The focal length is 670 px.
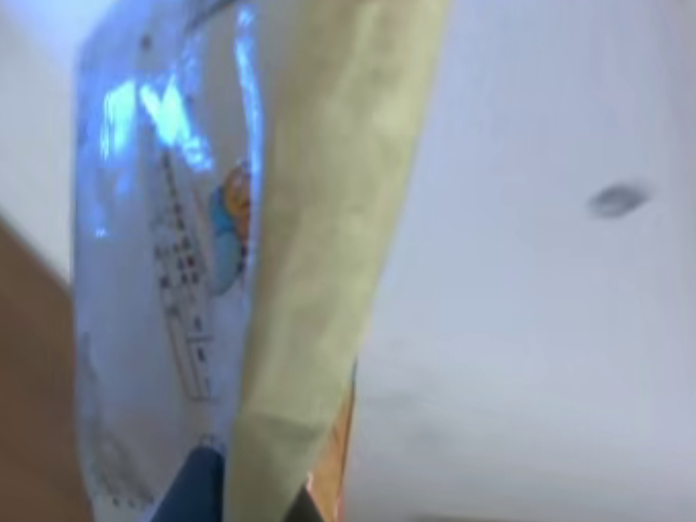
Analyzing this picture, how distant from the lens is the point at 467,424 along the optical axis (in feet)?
1.47

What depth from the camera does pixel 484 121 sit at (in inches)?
10.79

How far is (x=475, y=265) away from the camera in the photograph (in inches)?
13.29

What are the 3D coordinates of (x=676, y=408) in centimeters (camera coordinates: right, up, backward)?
(17.5, -7.9, -39.6)

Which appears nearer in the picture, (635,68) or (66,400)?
(635,68)

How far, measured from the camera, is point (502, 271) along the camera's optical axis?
1.105ft

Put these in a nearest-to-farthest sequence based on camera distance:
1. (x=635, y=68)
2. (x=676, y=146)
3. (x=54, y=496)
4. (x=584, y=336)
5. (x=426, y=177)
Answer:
(x=635, y=68) < (x=676, y=146) < (x=426, y=177) < (x=584, y=336) < (x=54, y=496)

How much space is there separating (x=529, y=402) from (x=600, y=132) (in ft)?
0.65

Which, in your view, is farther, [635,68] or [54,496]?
[54,496]

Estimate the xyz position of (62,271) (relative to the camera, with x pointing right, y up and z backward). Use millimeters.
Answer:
(-195, -7, -431)

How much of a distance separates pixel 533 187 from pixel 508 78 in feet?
0.18

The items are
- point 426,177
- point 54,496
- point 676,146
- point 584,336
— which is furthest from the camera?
point 54,496

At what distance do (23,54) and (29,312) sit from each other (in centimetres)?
18.6

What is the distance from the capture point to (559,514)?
20.52 inches

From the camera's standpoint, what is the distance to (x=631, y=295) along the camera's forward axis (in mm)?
335

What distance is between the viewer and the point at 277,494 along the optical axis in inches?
2.85

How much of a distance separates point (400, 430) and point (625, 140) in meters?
0.27

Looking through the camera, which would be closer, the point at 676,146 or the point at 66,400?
the point at 676,146

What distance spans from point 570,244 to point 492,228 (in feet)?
0.11

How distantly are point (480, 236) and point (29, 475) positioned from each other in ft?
1.00

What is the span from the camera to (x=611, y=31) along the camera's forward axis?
0.782ft

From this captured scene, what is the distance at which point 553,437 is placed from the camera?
0.44 metres

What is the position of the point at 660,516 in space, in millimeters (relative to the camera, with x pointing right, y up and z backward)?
(208, -173, -496)
